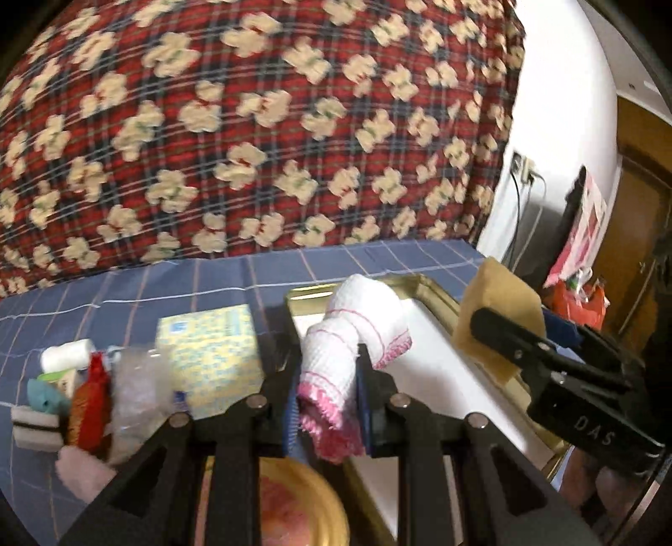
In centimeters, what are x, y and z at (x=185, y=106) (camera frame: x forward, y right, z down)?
(23.8, -19.0, -24.0)

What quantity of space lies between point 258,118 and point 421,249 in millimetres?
415

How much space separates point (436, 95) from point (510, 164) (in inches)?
15.46

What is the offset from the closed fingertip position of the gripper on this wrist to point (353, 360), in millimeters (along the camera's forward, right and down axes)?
(-27, 10, -4)

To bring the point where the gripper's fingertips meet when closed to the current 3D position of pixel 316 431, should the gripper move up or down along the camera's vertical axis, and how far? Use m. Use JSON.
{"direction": "down", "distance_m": 0.024}

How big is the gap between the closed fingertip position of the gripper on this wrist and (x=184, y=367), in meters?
0.12

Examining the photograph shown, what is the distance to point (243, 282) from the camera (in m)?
0.36

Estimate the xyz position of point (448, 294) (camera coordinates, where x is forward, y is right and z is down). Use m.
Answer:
(0.296, 0.149, 0.009)

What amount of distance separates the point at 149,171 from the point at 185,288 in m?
0.18

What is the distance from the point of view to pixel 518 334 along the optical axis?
10.2 centimetres

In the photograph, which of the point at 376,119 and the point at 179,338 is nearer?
the point at 179,338

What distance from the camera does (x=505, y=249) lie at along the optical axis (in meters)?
0.76

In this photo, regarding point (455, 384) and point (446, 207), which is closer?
point (455, 384)

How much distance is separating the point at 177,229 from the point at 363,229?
0.35 meters

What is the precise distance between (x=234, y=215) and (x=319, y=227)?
0.526 feet

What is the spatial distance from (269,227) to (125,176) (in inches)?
10.21

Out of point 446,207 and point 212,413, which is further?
point 446,207

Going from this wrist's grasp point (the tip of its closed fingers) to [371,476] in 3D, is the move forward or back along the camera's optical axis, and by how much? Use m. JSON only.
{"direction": "forward", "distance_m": 0.030}

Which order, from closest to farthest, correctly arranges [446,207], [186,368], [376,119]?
1. [186,368]
2. [376,119]
3. [446,207]

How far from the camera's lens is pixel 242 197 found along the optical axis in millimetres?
369

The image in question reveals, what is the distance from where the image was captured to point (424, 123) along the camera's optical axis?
0.40 metres

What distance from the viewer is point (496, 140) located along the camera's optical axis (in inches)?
17.45

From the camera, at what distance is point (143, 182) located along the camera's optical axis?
10.77 inches

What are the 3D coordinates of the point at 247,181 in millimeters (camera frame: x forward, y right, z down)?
(355, -124, -161)

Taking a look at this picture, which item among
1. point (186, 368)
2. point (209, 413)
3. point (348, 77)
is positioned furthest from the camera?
point (348, 77)

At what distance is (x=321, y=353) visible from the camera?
10.0cm

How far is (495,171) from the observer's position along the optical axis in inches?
19.62
